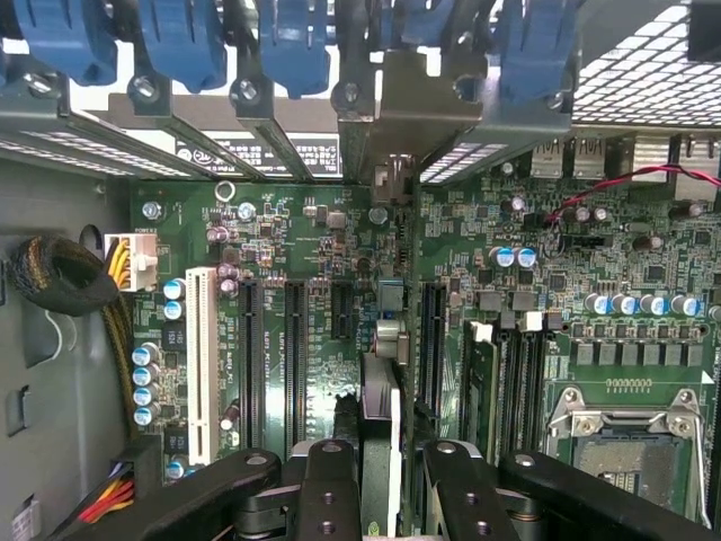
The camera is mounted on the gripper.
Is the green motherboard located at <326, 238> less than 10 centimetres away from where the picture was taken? no
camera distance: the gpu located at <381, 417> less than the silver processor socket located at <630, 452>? yes
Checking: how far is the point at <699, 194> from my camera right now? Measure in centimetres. 17.2 centimetres
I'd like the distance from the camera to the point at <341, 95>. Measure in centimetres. 8.8 centimetres
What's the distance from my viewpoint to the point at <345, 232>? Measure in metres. 0.199 metres
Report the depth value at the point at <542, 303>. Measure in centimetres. 20.4 centimetres
